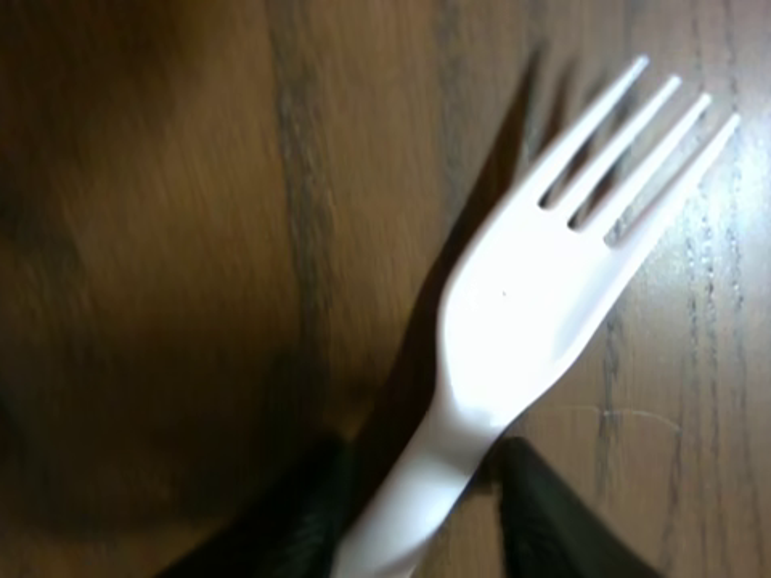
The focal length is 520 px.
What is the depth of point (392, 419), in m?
0.094
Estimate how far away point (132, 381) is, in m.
0.089
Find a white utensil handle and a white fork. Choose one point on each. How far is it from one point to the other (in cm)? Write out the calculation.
White utensil handle: at (384, 543), depth ≈ 9.4 cm
White fork: at (538, 280), depth ≈ 8.5 cm
Offset across the image ≈ 5.4 cm
Depth offset = 9.4 - 8.5 = 0.9 cm
Total distance = √(offset across the image² + depth offset²) = √(5.4² + 0.9²) = 5.5 cm
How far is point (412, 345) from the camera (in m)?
0.089
